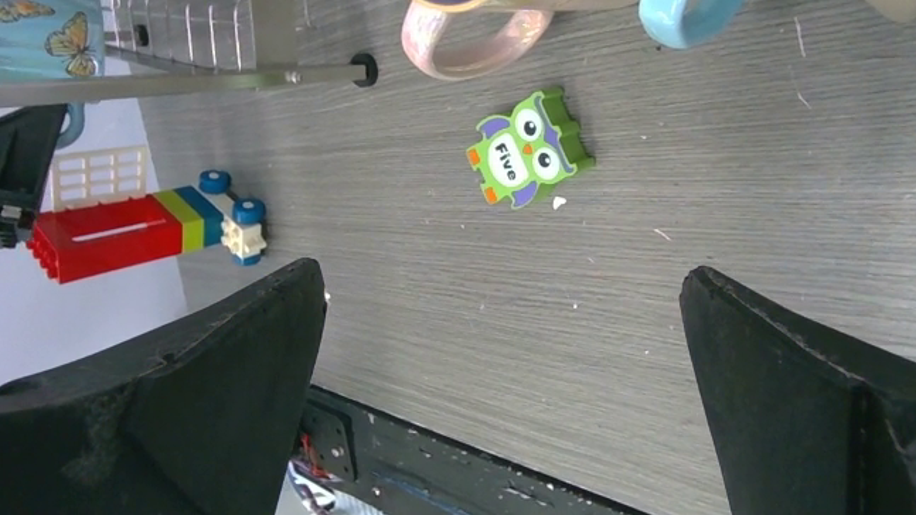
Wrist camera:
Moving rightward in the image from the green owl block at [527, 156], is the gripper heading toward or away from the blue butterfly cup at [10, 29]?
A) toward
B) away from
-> B
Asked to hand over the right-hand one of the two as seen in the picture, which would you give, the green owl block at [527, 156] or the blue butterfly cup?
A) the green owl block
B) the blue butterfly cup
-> A
